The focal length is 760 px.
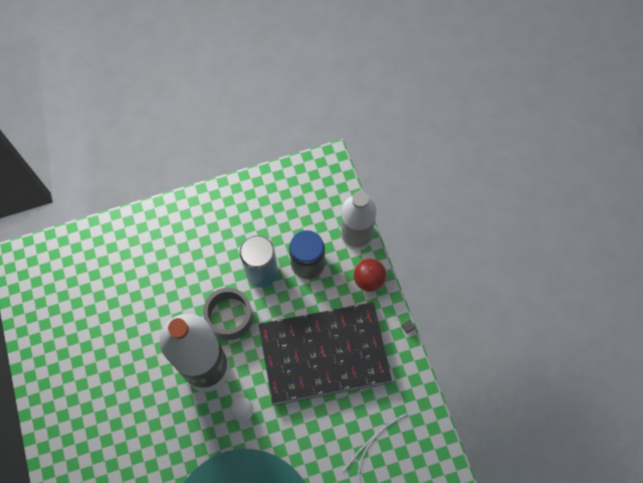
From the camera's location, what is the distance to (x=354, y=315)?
145.6cm

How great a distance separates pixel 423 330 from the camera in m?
2.282

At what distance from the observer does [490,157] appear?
249.0 cm

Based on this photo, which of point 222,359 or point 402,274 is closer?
point 222,359

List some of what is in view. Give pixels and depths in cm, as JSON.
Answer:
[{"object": "can", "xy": [259, 261], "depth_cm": 139.5}, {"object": "ball", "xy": [241, 409], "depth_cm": 137.5}, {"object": "book", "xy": [324, 353], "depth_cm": 143.0}, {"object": "bottle", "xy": [195, 352], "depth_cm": 120.0}]

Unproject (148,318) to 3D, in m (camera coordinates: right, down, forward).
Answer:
(-0.343, 0.152, 1.482)

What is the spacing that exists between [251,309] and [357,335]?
20.8cm

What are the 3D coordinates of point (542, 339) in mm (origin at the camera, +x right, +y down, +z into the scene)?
(650, 289, 2271)

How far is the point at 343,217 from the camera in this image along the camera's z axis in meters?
1.430

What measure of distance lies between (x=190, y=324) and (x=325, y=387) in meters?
0.335

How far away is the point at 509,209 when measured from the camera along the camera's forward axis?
242.2 cm

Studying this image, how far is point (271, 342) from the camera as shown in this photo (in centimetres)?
143.8

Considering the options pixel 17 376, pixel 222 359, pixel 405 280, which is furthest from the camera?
pixel 405 280

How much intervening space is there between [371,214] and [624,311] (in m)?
1.231

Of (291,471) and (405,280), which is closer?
(291,471)

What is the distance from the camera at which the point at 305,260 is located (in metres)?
1.414

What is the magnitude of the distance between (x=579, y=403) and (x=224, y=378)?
4.020ft

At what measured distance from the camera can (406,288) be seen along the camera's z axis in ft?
7.645
